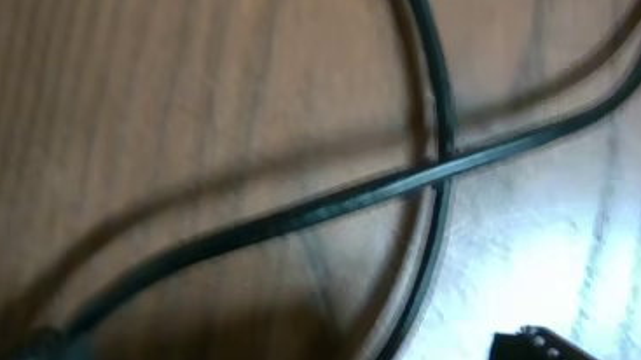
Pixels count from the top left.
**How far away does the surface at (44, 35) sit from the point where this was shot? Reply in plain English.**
0.123 meters.

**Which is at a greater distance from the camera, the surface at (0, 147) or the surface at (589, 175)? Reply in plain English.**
Looks like the surface at (589, 175).

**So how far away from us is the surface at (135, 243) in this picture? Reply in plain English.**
0.121 meters or so.

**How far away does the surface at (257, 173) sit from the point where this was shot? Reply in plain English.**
0.129 meters or so.

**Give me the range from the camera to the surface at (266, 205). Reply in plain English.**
That's 0.128 meters.

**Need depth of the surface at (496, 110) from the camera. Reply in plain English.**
0.143 meters.

